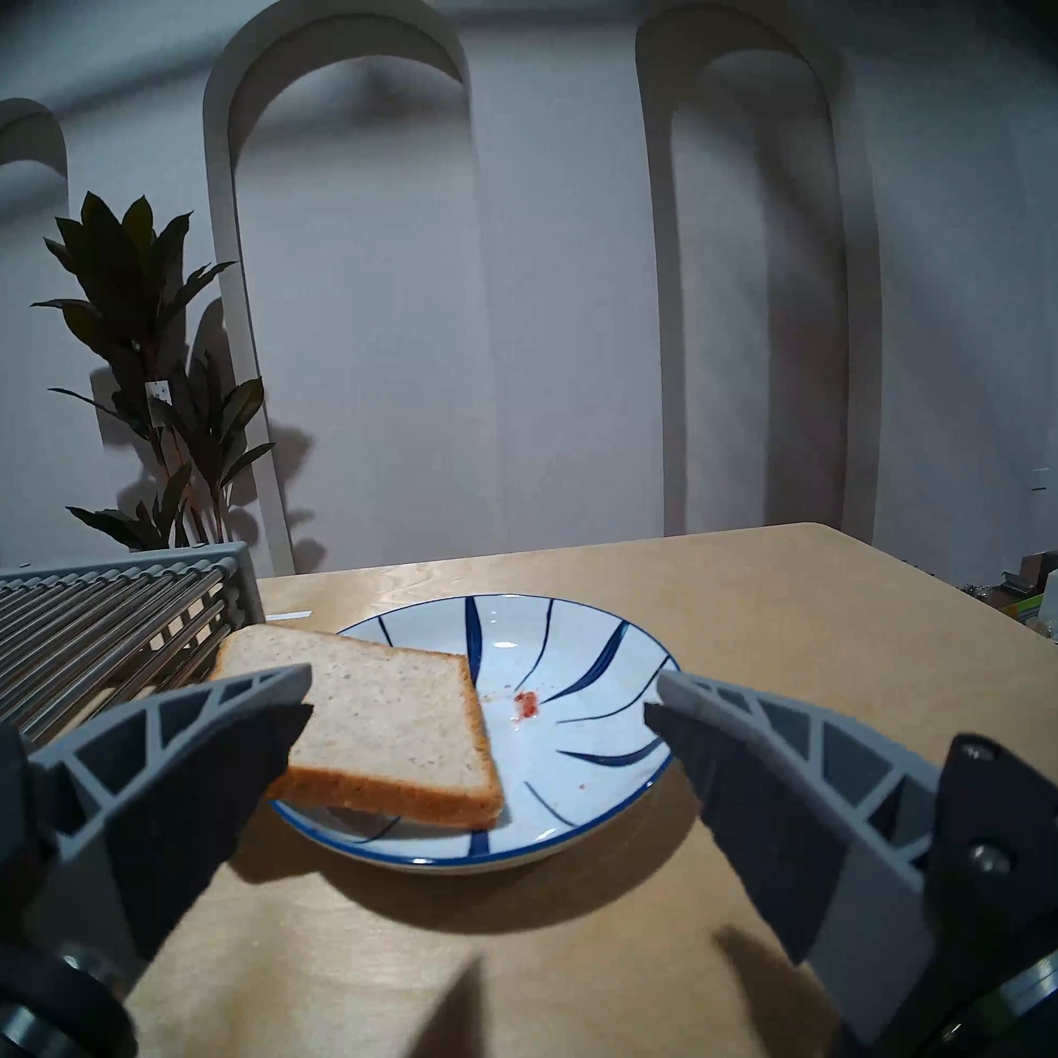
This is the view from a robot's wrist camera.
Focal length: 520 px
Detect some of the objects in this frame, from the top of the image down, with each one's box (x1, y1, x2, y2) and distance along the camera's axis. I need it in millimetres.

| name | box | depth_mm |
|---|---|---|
| green potted plant | [35, 193, 271, 549] | 1179 |
| blue and white plate | [276, 595, 678, 873] | 281 |
| white bread slice | [210, 624, 503, 828] | 222 |

